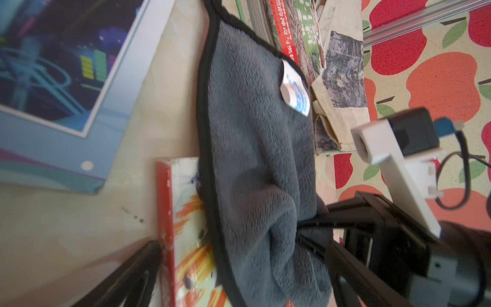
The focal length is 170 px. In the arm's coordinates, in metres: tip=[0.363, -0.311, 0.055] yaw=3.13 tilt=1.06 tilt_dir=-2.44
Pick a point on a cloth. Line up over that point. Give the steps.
Cloth: at (273, 134)
Where the gripper would land: (216, 239)
Offset right in the image: about 0.033 m
Offset up in the image: about 0.065 m
Image right, in the arm's axes = (cos(yaw), sin(yaw)) = (cos(3.13), sin(3.13)) = (-1.000, 0.012)
Image up, in the arm's axes = (-sin(yaw), cos(yaw)) = (-0.012, -1.000)
Move = offset right * image right + offset up * image up = 0.033 * (-1.000, 0.012) + 0.065 * (-0.012, -1.000) = (-0.034, -0.065) m
Goal = tip + move = (0.363, -0.311) + (-0.034, -0.065) = (0.329, -0.376) m
Distance to move = sqrt((-0.034)^2 + (-0.065)^2) = 0.073 m
Lined up already (within 0.02 m)? 0.073 >= 0.02, so no
